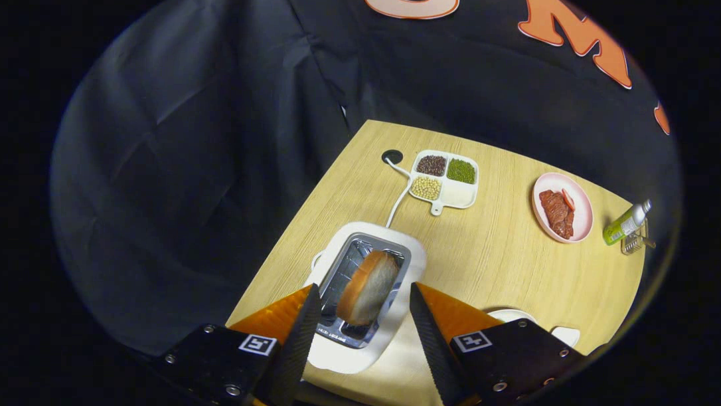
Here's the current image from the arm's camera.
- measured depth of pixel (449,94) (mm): 562
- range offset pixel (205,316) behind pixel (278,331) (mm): 523
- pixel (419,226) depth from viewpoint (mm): 437
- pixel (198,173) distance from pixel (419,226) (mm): 677
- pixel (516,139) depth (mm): 527
